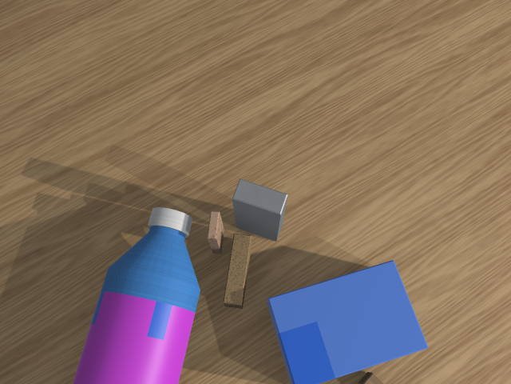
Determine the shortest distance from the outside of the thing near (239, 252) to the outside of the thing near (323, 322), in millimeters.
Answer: approximately 17 mm
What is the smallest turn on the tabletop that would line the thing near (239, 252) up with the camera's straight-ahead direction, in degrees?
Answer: approximately 8 deg
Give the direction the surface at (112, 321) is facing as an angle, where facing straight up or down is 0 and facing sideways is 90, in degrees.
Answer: approximately 21 deg
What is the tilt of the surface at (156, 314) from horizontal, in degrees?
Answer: approximately 26 deg
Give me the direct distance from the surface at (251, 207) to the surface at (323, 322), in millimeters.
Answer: approximately 91 mm
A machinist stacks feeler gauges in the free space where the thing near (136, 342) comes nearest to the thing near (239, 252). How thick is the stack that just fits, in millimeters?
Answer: approximately 17 mm
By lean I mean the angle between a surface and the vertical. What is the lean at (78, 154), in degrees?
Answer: approximately 90 deg
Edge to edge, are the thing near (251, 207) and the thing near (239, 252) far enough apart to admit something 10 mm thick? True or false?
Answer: false
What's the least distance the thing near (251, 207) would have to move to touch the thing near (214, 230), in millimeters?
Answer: approximately 10 mm
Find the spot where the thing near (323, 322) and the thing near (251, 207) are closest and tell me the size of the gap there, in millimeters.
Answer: approximately 44 mm
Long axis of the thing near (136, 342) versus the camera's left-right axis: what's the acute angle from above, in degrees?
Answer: approximately 78 deg
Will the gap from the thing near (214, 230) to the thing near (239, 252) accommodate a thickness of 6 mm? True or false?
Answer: true
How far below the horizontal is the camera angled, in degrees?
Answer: approximately 71 deg
